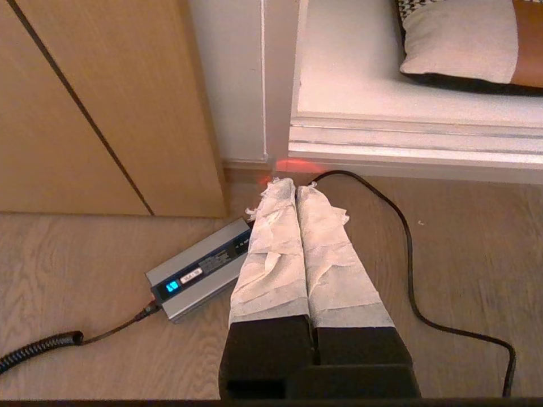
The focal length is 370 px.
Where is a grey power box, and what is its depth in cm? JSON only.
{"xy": [199, 273], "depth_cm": 69.6}
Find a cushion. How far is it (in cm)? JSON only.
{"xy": [486, 46], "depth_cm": 74.1}
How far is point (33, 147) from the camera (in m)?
0.568
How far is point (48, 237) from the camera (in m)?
0.786
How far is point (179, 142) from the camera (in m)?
0.548
